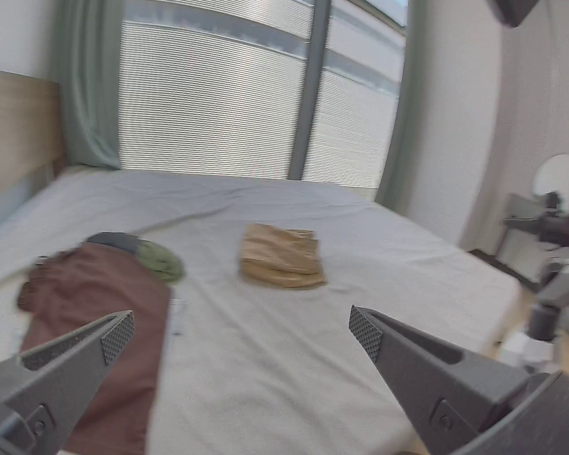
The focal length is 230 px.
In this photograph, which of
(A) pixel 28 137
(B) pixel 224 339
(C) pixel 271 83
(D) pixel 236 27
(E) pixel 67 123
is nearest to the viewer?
(B) pixel 224 339

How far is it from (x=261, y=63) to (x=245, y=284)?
4.878ft

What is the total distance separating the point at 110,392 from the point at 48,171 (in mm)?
1143

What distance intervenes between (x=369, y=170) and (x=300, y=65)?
115.9 cm

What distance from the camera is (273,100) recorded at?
1521 mm

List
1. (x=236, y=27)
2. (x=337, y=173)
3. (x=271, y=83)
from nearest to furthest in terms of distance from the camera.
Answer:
(x=236, y=27), (x=271, y=83), (x=337, y=173)

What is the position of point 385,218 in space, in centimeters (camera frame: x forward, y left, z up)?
(132.1, -58.7, 4.1)

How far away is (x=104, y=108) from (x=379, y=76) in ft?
7.266

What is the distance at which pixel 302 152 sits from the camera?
5.660 ft

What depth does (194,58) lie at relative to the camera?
1101 millimetres

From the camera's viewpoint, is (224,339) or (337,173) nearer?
(224,339)

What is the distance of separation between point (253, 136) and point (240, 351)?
147.3 centimetres

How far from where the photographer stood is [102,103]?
867mm

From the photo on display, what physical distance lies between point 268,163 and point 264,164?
0.119 ft

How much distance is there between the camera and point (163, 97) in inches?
43.83

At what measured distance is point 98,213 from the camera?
24.41 inches

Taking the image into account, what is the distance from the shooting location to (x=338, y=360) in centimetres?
41.9

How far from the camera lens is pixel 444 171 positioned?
1852 millimetres

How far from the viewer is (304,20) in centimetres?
134.3

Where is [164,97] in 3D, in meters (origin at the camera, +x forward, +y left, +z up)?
(1.118, 0.697, 0.776)

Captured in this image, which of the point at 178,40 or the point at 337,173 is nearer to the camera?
the point at 178,40

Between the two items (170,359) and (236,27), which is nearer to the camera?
(170,359)

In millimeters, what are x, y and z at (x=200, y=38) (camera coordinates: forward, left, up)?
(1062, 468, 1155)
